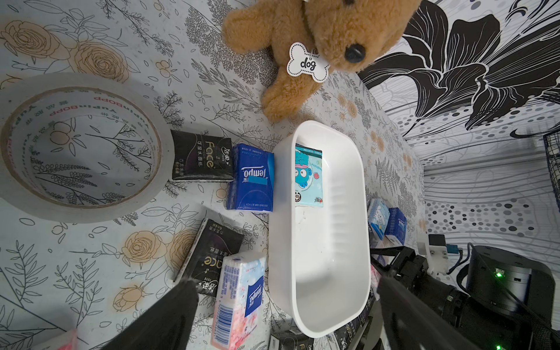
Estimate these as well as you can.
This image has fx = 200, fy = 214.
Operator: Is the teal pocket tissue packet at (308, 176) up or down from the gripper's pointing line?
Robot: down
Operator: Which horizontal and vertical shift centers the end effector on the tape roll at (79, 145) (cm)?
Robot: 17.1 cm to the left and 3.5 cm up
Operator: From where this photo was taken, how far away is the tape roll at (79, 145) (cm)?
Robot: 16.5 cm
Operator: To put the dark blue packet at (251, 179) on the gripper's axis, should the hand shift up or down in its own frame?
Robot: down
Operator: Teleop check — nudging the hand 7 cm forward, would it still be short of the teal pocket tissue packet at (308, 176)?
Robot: yes
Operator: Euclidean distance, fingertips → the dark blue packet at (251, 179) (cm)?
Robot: 15.0 cm
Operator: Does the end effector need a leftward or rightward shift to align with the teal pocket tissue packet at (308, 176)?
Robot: right
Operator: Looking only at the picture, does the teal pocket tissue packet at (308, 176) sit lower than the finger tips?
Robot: no
